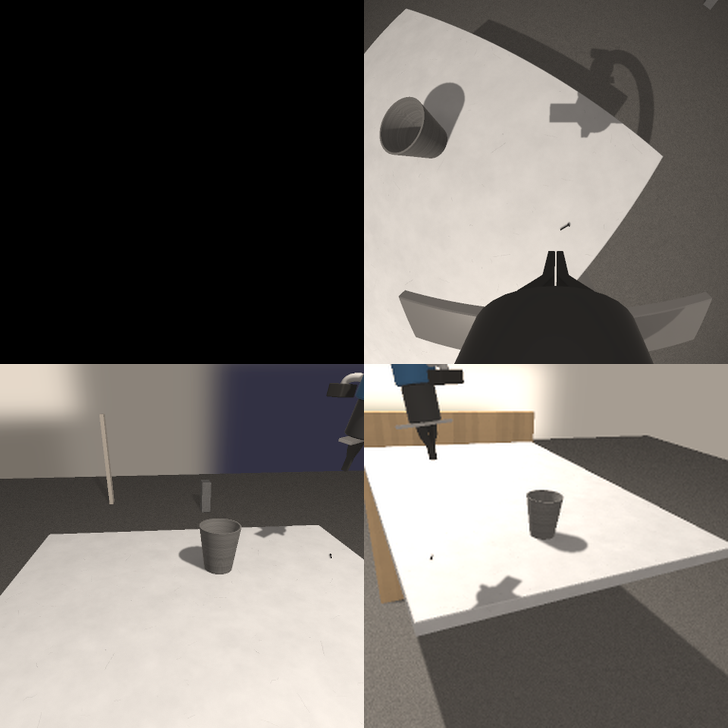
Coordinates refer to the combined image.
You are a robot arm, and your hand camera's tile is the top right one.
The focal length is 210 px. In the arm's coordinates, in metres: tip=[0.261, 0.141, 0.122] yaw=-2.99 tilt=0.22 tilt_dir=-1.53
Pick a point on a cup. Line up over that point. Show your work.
Cup: at (407, 128)
Where the gripper would land: (552, 223)
Error right in the image ≈ -0.246 m
Error up in the image ≈ 0.152 m
Image right, in the arm's axes = (cos(yaw), sin(yaw)) = (cos(-2.99), sin(-2.99)) = (-0.989, -0.151)
Image up, in the arm's axes = (-sin(yaw), cos(yaw)) = (0.151, -0.989)
Move = error right · image right + error up · image up = -0.246 · (-0.989, -0.151) + 0.152 · (0.151, -0.989) = (0.266, -0.113) m
Goal = tip + move = (0.261, 0.141) + (0.266, -0.113) = (0.527, 0.028) m
Distance to move = √(0.266² + (-0.113)²) = 0.289 m
Already lined up (within 0.02 m)? 0.289 ≥ 0.02, so no
